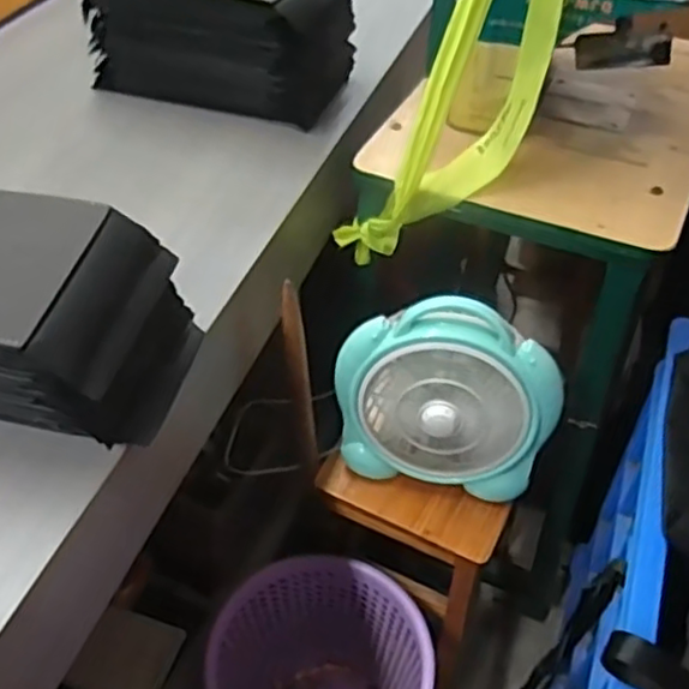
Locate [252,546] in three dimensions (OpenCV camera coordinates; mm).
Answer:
(-128, 282, 1049)

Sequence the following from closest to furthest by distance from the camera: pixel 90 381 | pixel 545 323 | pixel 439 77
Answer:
1. pixel 90 381
2. pixel 439 77
3. pixel 545 323

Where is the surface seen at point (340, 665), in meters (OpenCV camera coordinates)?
(-0.007, 0.494, 1.164)

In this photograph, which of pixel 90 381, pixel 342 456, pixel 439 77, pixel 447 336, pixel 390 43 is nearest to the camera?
pixel 90 381

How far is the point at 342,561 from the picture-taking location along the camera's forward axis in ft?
3.35

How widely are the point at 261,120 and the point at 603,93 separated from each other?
41.0 centimetres

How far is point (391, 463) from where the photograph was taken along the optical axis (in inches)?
35.66

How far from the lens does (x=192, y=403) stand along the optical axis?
2.205 ft

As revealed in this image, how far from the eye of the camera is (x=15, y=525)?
0.52 m

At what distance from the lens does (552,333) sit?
1.72m

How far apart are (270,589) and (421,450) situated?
0.938 feet

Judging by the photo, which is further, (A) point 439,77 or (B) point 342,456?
(B) point 342,456

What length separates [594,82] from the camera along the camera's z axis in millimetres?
946

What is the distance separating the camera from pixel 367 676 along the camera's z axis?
115.8 cm

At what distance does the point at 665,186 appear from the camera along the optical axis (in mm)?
798

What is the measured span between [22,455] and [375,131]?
0.56m

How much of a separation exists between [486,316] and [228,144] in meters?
0.36

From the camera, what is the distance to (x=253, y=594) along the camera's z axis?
98.8cm

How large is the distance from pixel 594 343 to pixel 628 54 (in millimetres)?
318

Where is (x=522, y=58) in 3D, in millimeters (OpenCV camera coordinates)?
(177, -286, 780)

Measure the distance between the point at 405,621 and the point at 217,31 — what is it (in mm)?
739

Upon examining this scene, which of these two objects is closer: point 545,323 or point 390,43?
point 390,43

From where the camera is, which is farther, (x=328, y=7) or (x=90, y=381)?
(x=328, y=7)
